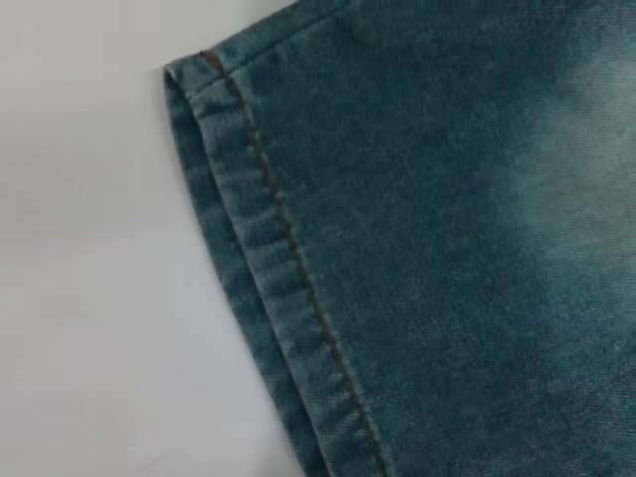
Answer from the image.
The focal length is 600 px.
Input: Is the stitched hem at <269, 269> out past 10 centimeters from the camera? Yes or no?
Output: yes
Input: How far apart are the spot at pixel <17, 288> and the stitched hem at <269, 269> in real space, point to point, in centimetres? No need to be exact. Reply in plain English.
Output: Taking depth into account, the spot at pixel <17, 288> and the stitched hem at <269, 269> are 9 centimeters apart.
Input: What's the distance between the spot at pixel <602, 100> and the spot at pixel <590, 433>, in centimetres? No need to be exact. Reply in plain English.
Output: The vector from the spot at pixel <602, 100> to the spot at pixel <590, 433> has a length of 11 centimeters.
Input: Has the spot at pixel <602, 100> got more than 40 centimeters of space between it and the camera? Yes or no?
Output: no
